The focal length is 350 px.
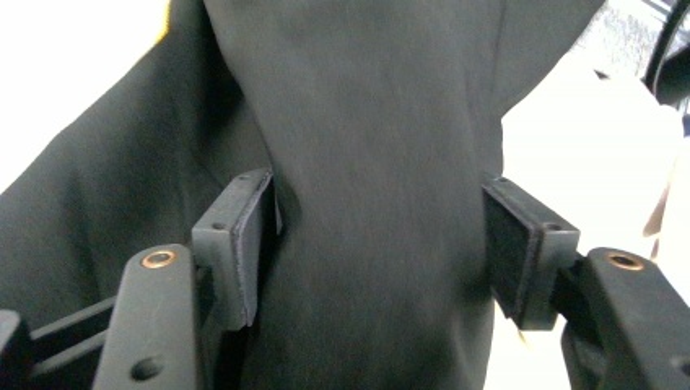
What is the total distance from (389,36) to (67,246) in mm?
139

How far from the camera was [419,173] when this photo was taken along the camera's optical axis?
8.8 cm

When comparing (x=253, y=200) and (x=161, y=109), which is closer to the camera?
(x=253, y=200)

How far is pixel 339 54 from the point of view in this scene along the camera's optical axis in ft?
0.305

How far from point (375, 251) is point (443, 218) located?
0.061ft

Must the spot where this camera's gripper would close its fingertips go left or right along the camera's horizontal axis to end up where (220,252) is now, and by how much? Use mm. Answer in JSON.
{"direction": "left", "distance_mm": 35}

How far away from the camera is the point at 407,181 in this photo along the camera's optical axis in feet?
0.289

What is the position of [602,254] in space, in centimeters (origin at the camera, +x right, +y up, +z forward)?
(4.8, -1.1, 6.5)

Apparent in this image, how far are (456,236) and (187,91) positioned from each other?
0.423ft

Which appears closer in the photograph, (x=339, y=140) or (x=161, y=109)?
(x=339, y=140)

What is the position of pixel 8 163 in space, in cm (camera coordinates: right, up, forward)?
(-12.8, 1.2, 13.4)

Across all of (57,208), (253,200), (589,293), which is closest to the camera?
(589,293)

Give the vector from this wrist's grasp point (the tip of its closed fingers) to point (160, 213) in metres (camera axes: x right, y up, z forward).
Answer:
(-0.086, -0.006, 0.034)

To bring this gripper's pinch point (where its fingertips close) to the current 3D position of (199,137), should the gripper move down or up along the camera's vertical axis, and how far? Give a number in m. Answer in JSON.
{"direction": "up", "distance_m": 0.027}

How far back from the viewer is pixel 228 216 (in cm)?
7.6

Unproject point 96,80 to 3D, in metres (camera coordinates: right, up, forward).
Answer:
(-0.101, 0.047, 0.143)

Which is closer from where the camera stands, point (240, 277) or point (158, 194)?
point (240, 277)

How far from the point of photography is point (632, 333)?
1.91 inches

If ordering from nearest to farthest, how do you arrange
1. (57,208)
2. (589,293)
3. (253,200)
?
1. (589,293)
2. (253,200)
3. (57,208)

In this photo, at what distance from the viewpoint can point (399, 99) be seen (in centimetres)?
9.1

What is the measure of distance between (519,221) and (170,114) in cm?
14.2

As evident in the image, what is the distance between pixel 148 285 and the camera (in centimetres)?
5.9

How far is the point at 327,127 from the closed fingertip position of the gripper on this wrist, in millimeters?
32

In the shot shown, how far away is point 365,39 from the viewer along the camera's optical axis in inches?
3.63

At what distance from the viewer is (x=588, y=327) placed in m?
0.061

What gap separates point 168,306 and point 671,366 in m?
0.069
